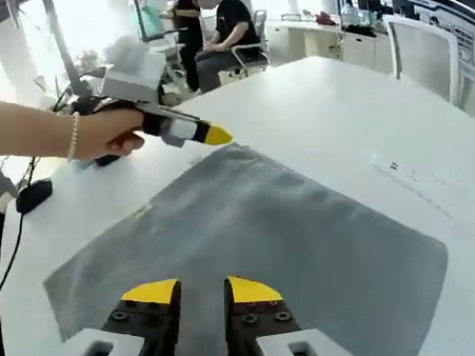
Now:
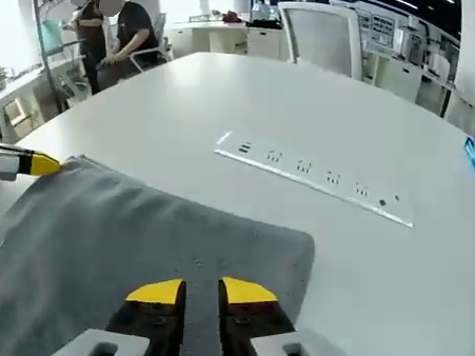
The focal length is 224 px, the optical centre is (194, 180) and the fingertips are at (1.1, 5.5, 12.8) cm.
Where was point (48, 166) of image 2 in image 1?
[224, 140]
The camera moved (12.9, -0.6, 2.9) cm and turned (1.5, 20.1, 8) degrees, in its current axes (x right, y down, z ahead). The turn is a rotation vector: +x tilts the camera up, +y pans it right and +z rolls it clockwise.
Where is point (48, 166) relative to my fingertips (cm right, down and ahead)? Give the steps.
Same point in image 1: (224, 140)
Lens distortion: too large to triangulate
Depth by eye ~ 26.5 cm
Right of the camera ~ -20.5 cm
Down from the camera ~ -1.9 cm
Offset = (right, down, depth) - fingertips = (-20.5, -1.9, 26.5) - (1.1, 5.5, 12.8) = (-21.6, -7.4, 13.7) cm
Is that point where the fingertips would close? no
